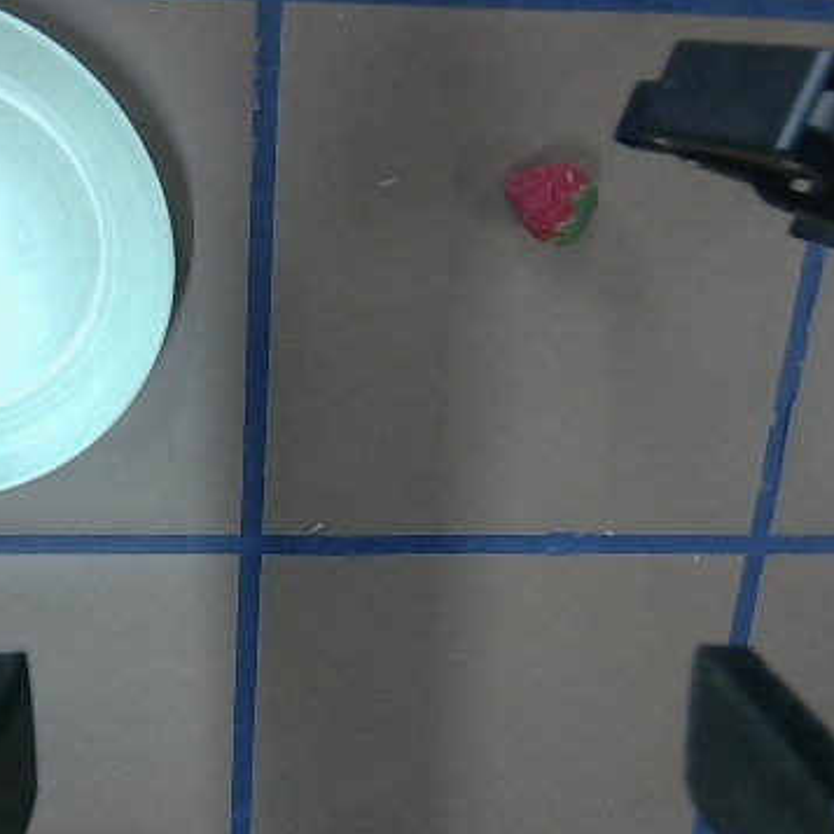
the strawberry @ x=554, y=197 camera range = 428 millimeters
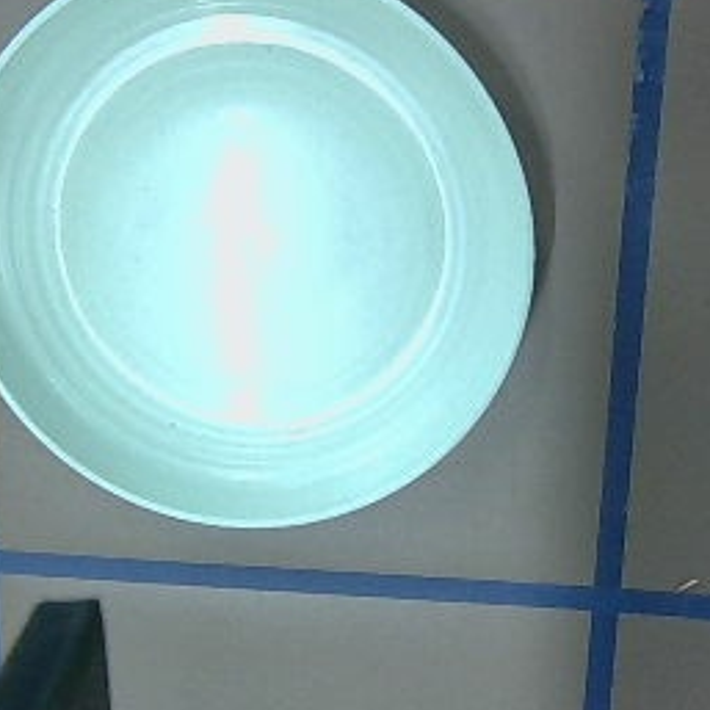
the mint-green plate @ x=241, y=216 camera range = 445 millimeters
